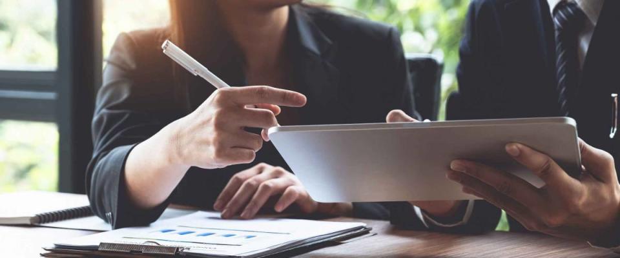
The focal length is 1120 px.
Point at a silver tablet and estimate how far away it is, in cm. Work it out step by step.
Location: (413, 156)
Endpoints: (289, 164), (576, 143)
Apparent size = √((576 - 289)² + (164 - 143)²) = 288 px
Real size ≈ 24.7 cm
Distance = focal length · real size / apparent size = 1120 · 24.7 / 288 = 96.1 cm
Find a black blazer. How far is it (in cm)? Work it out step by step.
Location: (319, 72)
Endpoints: (94, 144), (402, 57)
Apparent size = √((402 - 94)² + (144 - 57)²) = 320 px
Real size ≈ 39.5 cm
Distance = focal length · real size / apparent size = 1120 · 39.5 / 320 = 138.2 cm
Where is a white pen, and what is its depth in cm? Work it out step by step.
Location: (191, 64)
Endpoints: (162, 44), (227, 87)
Apparent size = √((227 - 162)² + (87 - 44)²) = 78 px
Real size ≈ 7.4 cm
Distance = focal length · real size / apparent size = 1120 · 7.4 / 78 = 106.3 cm
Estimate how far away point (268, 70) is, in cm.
144.0
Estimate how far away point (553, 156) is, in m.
0.95
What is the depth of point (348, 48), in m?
1.45
